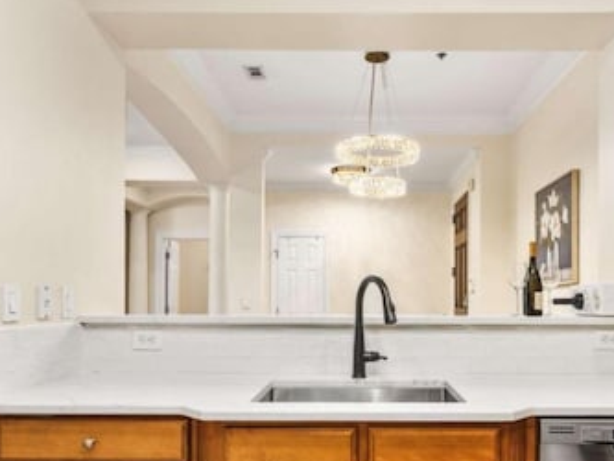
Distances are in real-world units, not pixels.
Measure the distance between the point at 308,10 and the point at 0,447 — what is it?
1874 millimetres

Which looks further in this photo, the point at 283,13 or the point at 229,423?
the point at 283,13

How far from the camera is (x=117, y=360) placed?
8.38 ft

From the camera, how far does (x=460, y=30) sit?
266 centimetres

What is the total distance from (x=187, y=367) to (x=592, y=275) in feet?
7.70

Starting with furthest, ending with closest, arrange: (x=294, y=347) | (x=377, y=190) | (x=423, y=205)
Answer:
(x=423, y=205)
(x=377, y=190)
(x=294, y=347)

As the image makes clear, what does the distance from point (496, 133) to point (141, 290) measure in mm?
5715

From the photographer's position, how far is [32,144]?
2274 millimetres

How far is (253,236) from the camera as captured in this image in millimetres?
5840

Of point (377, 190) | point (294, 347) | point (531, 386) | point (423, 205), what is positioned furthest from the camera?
point (423, 205)

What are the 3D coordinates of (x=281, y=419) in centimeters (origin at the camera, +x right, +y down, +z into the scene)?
(-7, 53, 174)

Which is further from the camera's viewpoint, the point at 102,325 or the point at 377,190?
the point at 377,190

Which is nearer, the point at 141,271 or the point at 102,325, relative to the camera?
the point at 102,325

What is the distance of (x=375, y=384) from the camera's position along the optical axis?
90.1 inches

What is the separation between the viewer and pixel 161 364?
8.33 feet

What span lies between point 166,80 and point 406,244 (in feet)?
17.0

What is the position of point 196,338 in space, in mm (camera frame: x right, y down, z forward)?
(-428, 431, 2541)

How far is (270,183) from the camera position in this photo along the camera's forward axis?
28.0 feet

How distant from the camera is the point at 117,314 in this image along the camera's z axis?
9.23 ft

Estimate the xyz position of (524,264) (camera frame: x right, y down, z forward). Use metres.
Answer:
(1.75, 0.27, 4.93)

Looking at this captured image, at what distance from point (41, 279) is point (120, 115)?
1.01 metres

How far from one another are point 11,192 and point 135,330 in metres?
0.71

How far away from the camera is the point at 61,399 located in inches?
76.1
